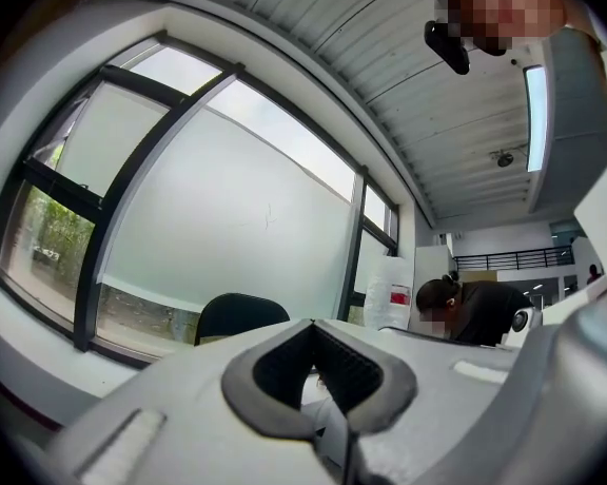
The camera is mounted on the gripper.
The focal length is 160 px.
Is the surface at (229, 274) less than 36 cm from the camera? Answer in JSON. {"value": false}
In terms of distance from the camera, does the surface at (353, 95) exceed the surface at (188, 119)? Answer in JSON. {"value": true}
How far is the surface at (242, 128) to the surface at (188, 119) (centimeters)? A rough figure will do. Answer in JSON. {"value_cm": 38}
Work out how far the surface at (364, 98) is from the camera's viewpoint. Measure in centimeters. A rough figure will do. Answer in JSON. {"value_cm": 118}
How much distance separates the camera from the surface at (435, 117) (centimeters)? A rough figure will do. Answer in JSON. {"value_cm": 104}
The surface at (242, 128) is how far from the camera (centimeters)? A rough figure will do. Answer in JSON. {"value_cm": 97}
The surface at (320, 140) closer than 70 cm to the lens? Answer in JSON. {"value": false}
